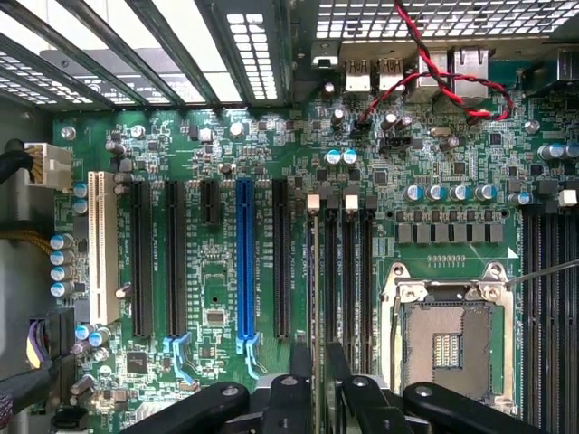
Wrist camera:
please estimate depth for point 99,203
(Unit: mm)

196 mm

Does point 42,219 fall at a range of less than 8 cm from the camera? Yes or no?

no

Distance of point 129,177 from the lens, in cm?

21 cm

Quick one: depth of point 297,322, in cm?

21 cm

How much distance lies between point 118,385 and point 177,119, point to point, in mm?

162 mm

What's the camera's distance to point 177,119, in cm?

21 cm

